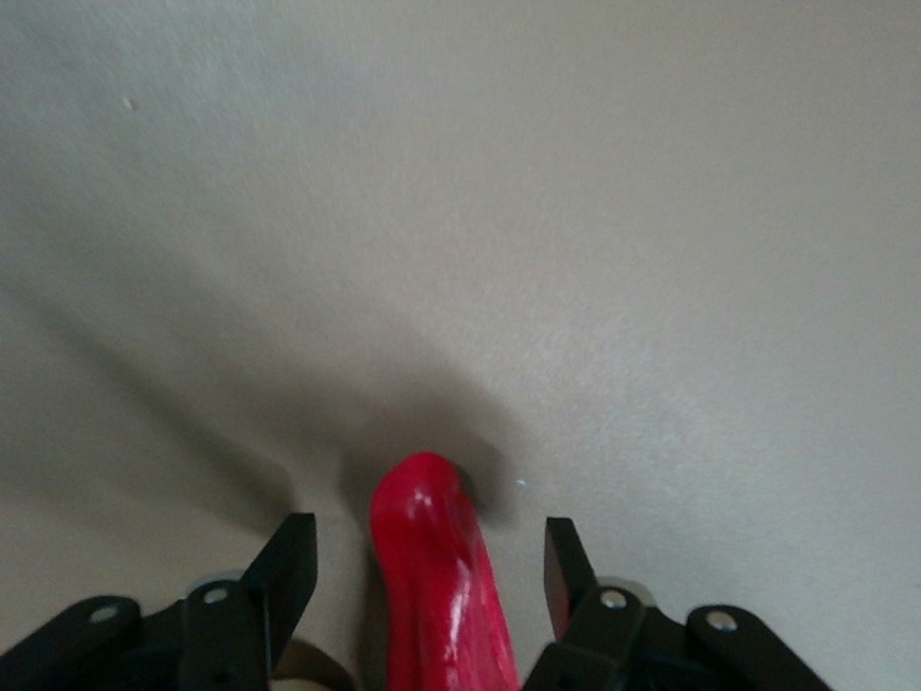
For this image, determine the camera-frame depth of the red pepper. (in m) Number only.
0.139
